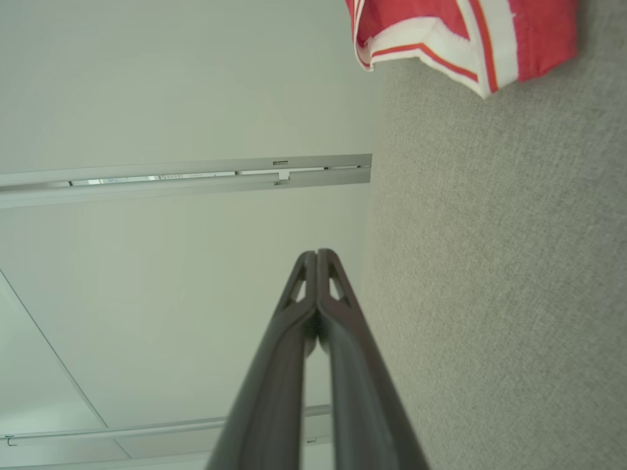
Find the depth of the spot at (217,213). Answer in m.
That's 0.790 meters.
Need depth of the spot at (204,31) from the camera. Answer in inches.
That's 23.9 inches.
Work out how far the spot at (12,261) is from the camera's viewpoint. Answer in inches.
Looks like 30.6 inches.
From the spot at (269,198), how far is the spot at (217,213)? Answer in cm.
Straight line: 13.4 centimeters.
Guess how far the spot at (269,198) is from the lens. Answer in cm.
Looks like 79.0 centimeters.
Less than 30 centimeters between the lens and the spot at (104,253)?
No
